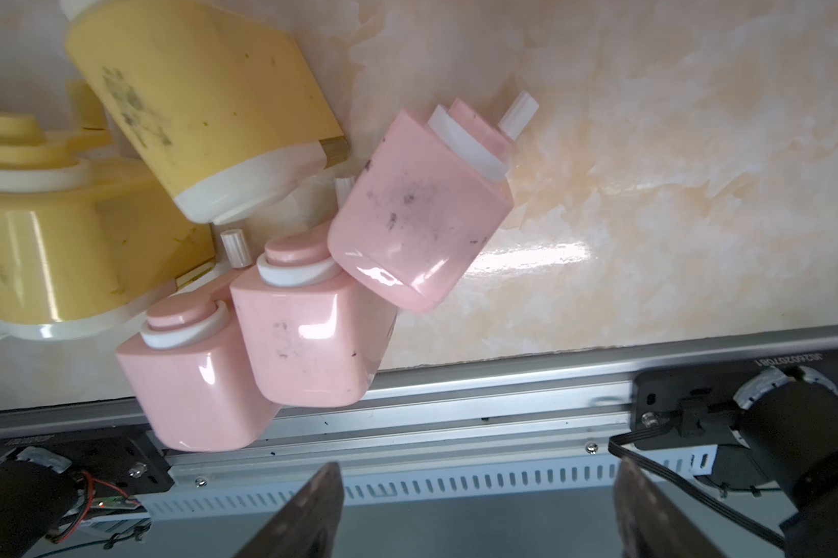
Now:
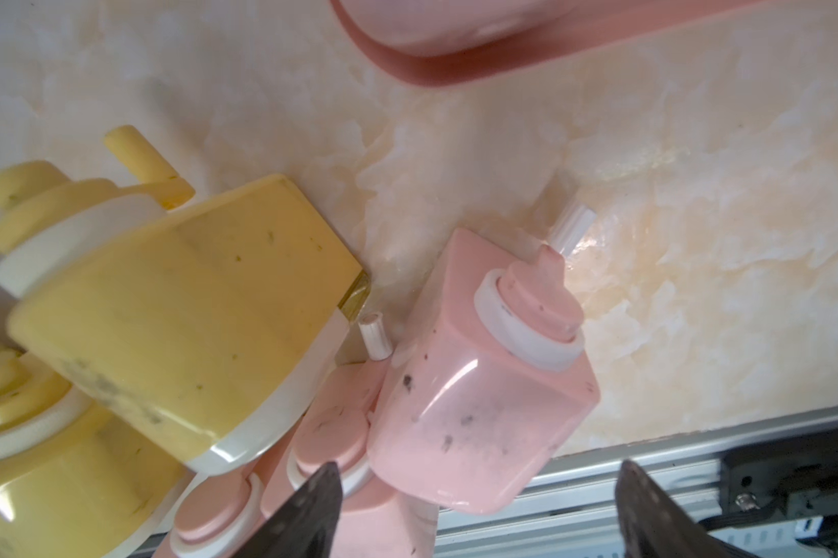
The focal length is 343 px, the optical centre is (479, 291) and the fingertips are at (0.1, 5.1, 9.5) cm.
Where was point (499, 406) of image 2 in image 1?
[435, 188]
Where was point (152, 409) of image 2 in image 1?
[166, 130]
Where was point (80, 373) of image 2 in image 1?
[116, 83]
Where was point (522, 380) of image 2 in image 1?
[454, 167]
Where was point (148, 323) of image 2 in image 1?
[176, 58]
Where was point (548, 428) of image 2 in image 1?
[470, 219]
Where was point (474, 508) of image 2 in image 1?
[406, 288]
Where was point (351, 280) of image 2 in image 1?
[333, 134]
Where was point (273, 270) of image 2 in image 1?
[272, 81]
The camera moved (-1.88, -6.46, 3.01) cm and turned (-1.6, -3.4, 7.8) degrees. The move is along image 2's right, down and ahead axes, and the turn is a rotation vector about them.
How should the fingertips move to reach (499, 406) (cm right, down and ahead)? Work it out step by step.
Same point in image 1: (435, 188)
Lens distortion: small
Corrected for the turn = (435, 188) rotated by (1.6, 3.4, -7.8) degrees = (441, 184)
Shift in y = 184 - 406 = -222 px
Pixels from centre = 184 - 291 = -107 px
Depth = (focal length × move down - pixels from centre × move ahead) / shift = (343 × (-6.46) - (-107) × 3.01) / (-222) = (-2215.78 - (-322.07)) / (-222) = -1893.71 / (-222) = 8.5 cm
Right of the camera ≈ 0.5 cm
Down from the camera ≈ 2.7 cm
From the fingertips = (right, down, depth) - fingertips = (0.5, 2.7, 8.5) - (0.1, 5.1, 9.5) = (0.4, -2.4, -1.0) cm
Is that point where the fingertips would close? no
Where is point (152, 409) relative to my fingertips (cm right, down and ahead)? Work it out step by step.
Same point in image 1: (166, 130)
Lens distortion: small, but non-square pixels can throw off triangulation
Depth by eye ≈ 8.6 cm
Right of the camera ≈ -8.2 cm
Down from the camera ≈ 2.8 cm
From the fingertips = (right, down, depth) - fingertips = (-8.2, 2.8, 8.6) - (0.1, 5.1, 9.5) = (-8.3, -2.3, -0.9) cm
Is that point where the fingertips would close? no
